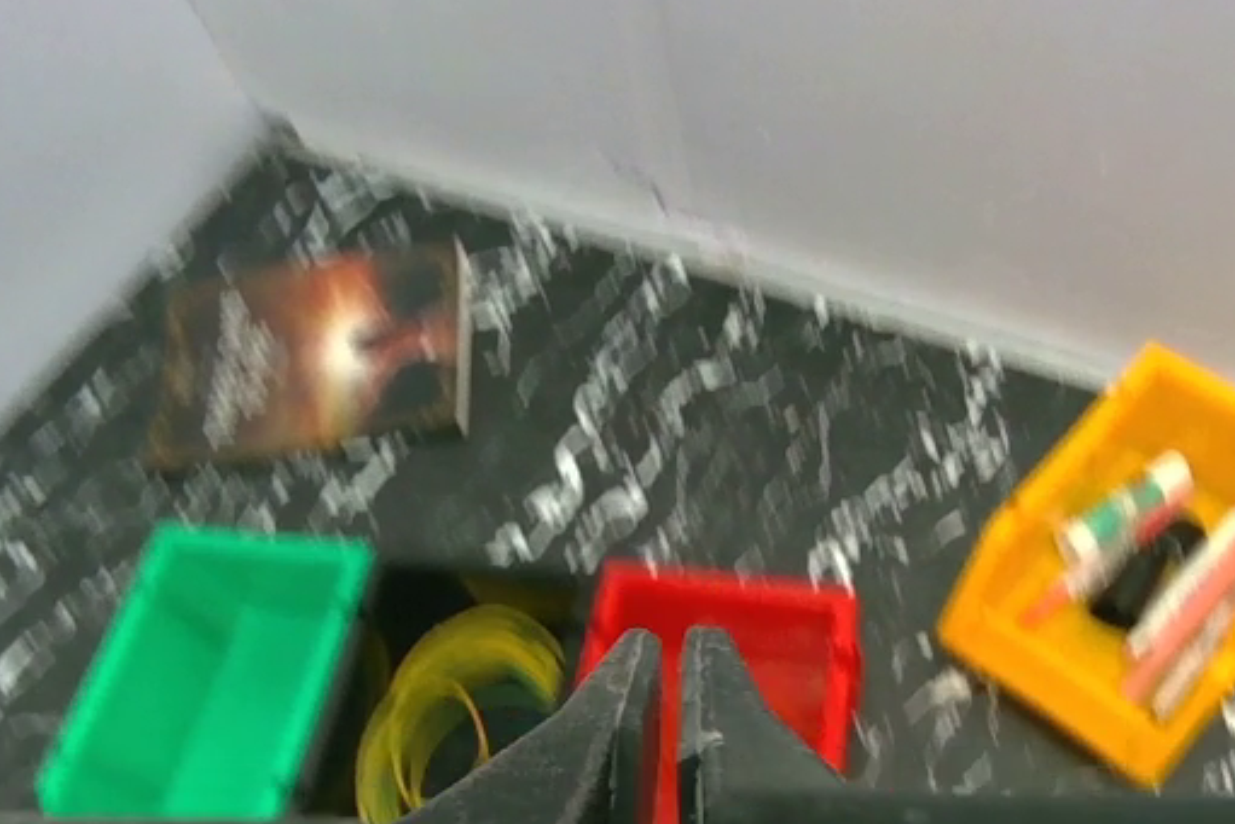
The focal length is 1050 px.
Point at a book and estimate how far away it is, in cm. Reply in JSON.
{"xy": [317, 349], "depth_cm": 68.9}
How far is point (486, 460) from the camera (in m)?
0.641
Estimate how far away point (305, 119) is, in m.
0.814
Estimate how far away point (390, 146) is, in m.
0.786
